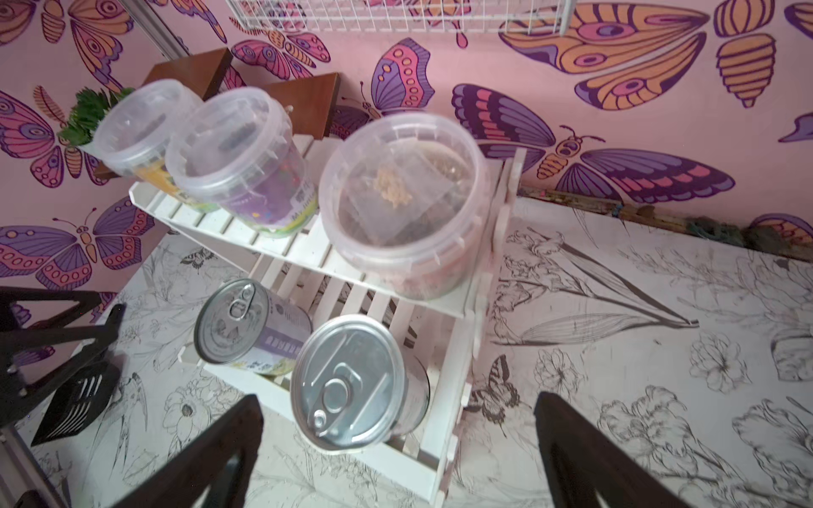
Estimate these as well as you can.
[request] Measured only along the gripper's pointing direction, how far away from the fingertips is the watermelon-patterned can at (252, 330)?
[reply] 13 centimetres
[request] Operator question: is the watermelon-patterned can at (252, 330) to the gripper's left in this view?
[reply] Yes
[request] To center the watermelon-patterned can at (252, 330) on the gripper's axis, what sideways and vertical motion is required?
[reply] Left by 13 centimetres, down by 8 centimetres
